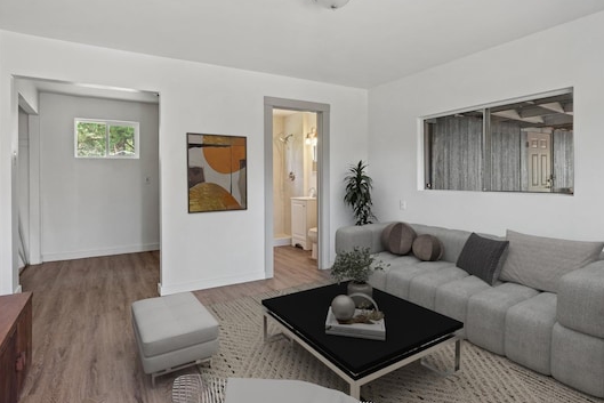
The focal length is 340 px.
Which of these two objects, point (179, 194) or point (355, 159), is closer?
point (179, 194)

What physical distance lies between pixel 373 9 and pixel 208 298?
333cm

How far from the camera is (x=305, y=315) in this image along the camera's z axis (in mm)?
2441

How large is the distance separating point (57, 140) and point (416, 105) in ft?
18.2

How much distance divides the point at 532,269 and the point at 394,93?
294cm

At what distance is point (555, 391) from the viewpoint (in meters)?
2.29

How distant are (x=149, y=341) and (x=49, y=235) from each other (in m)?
4.46

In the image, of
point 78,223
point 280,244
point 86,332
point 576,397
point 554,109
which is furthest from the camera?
point 280,244

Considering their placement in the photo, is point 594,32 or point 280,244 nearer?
point 594,32

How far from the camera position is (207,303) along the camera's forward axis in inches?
145

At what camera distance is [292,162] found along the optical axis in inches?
279

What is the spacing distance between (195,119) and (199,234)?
4.63 ft

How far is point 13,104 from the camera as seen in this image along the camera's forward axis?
317 centimetres

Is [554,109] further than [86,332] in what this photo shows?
Yes

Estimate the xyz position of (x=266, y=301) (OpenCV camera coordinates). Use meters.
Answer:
(-0.28, 0.78, 2.66)

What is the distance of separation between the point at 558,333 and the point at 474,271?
98 cm

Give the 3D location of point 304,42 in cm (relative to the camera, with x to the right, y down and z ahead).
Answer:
(2, -164, 348)

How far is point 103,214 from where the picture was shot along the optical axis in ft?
18.7

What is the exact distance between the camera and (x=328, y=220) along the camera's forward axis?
5.13 metres

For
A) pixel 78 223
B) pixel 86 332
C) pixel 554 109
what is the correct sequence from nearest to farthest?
pixel 86 332, pixel 554 109, pixel 78 223

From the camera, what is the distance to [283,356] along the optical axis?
2.61 m

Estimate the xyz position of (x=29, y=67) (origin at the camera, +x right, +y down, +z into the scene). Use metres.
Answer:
(-2.66, -1.30, 3.11)

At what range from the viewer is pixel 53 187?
5.26m
